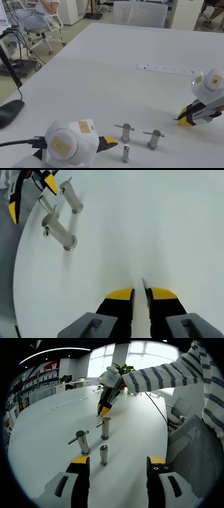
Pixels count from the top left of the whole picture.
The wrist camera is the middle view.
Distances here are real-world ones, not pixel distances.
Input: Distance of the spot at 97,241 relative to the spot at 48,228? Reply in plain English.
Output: Approximately 7.5 cm.
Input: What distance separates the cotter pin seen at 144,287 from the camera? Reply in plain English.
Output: Around 12.5 cm.
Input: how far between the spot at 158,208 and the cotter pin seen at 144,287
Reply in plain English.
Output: About 13.1 cm apart.
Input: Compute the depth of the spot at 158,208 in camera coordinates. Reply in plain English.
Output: I'd estimate 16.1 cm.
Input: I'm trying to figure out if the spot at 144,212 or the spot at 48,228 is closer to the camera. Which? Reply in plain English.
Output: The spot at 48,228 is in front.
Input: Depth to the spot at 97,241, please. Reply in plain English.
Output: The spot at 97,241 sits about 16.3 cm away.
